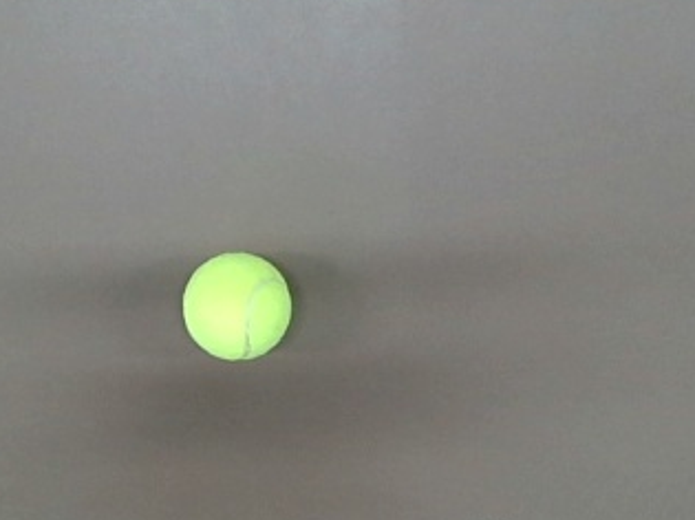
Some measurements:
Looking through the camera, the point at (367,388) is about 0.549 meters away.
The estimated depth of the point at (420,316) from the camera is 0.540 meters.
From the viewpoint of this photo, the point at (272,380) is 0.544 meters away.
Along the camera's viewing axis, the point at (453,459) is 0.564 meters out.
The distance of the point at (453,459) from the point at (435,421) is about 0.029 meters.
